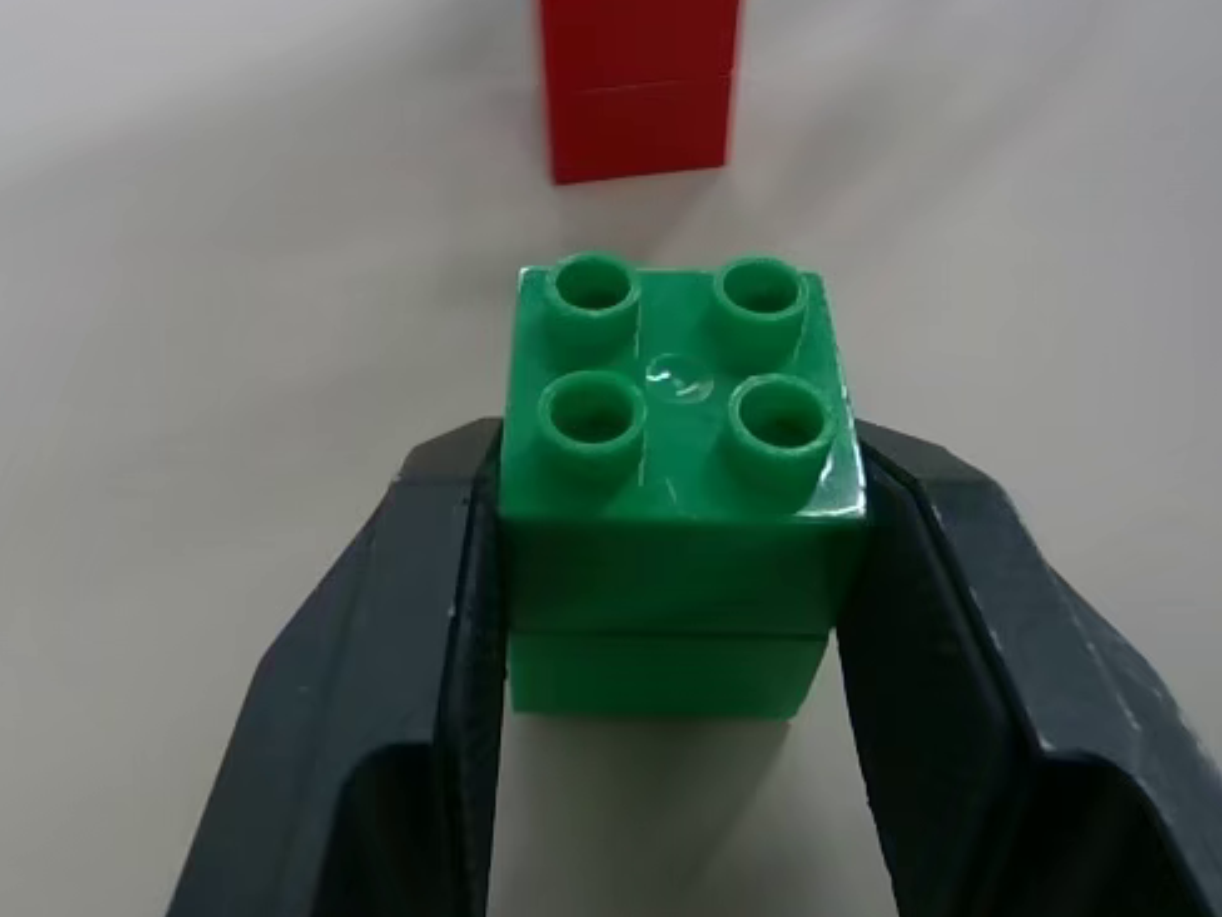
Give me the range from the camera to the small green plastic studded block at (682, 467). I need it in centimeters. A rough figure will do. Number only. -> 8
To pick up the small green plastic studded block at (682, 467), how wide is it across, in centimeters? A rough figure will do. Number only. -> 3
